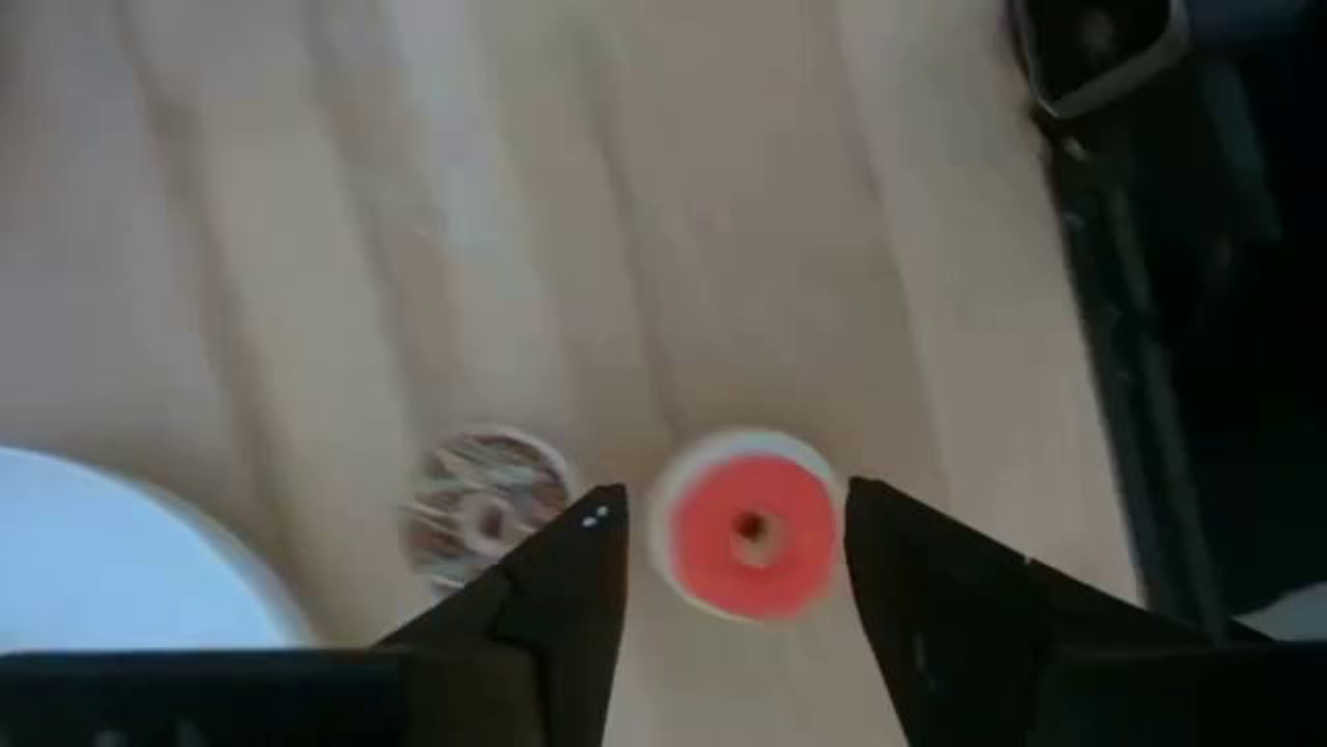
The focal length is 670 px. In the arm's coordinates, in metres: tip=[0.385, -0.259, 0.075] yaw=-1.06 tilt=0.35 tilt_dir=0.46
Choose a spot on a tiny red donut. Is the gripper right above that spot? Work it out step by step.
Tiny red donut: at (747, 548)
Where the gripper would land: (705, 454)
Offset right in the image ≈ 0.010 m
Offset up in the image ≈ -0.023 m
Image right, in the arm's axes = (cos(yaw), sin(yaw)) = (cos(-1.06), sin(-1.06)) = (0.489, -0.872)
Image up, in the arm's axes = (-sin(yaw), cos(yaw)) = (0.872, 0.489)
Move = offset right × image right + offset up × image up = 0.010 × (0.489, -0.872) + (-0.023) × (0.872, 0.489) = (-0.015, -0.020) m
New position = tip + move = (0.385, -0.259) + (-0.015, -0.020) = (0.370, -0.279) m
Distance to move = √((-0.015)² + (-0.020)²) = 0.025 m
Lined up (within 0.02 m)? 0.025 ≥ 0.02, so no
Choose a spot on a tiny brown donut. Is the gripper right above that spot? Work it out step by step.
Tiny brown donut: at (482, 499)
Where the gripper would land: (705, 454)
Offset right in the image ≈ -0.058 m
Offset up in the image ≈ -0.011 m
Image right, in the arm's axes = (cos(yaw), sin(yaw)) = (cos(-1.06), sin(-1.06)) = (0.489, -0.872)
Image up, in the arm's axes = (-sin(yaw), cos(yaw)) = (0.872, 0.489)
Move = offset right × image right + offset up × image up = -0.058 × (0.489, -0.872) + (-0.011) × (0.872, 0.489) = (-0.038, 0.045) m
New position = tip + move = (0.385, -0.259) + (-0.038, 0.045) = (0.347, -0.214) m
Distance to move = √((-0.038)² + 0.045²) = 0.059 m
Lined up (within 0.02 m)? 0.059 ≥ 0.02, so no
